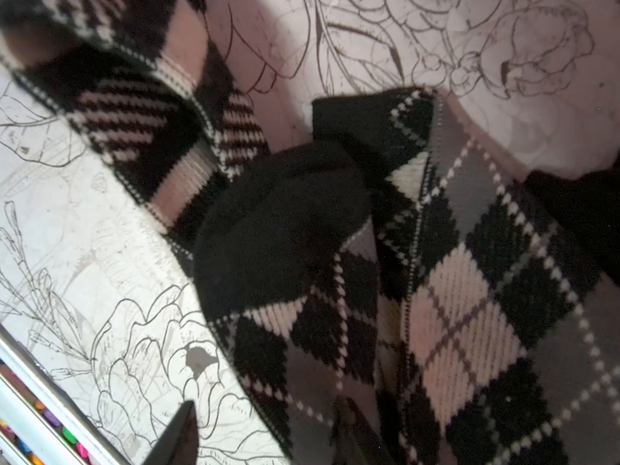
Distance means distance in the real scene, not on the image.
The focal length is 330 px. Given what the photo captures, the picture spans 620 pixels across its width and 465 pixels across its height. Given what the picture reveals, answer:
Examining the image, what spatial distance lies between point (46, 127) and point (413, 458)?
179 mm

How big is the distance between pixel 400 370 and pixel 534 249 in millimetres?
51

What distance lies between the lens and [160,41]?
0.074 metres

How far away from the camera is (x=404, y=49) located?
12.1 centimetres

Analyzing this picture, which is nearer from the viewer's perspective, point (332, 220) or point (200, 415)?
point (332, 220)

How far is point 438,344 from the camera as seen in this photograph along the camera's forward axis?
114 millimetres

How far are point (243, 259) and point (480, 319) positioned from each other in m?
0.076

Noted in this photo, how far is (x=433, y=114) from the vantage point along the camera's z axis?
0.113m

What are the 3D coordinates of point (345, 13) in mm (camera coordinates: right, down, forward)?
(12, -72, 119)

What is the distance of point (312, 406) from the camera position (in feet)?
0.318

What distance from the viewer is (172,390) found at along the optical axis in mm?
154

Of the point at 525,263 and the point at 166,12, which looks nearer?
the point at 166,12

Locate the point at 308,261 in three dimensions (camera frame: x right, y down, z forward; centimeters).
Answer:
(-0.1, 0.7, 9.3)

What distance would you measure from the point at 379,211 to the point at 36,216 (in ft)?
0.498

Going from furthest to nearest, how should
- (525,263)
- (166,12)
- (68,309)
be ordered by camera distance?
(68,309) > (525,263) > (166,12)

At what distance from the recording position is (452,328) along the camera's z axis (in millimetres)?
114

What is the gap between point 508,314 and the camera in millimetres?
109

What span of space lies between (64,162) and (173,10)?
9.2cm

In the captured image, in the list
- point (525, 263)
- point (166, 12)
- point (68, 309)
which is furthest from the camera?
point (68, 309)

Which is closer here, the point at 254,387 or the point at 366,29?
the point at 254,387

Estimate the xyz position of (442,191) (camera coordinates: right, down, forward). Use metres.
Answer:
(0.041, -0.012, 0.112)

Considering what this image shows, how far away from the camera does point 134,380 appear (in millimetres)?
155

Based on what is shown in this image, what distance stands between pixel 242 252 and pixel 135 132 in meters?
0.039
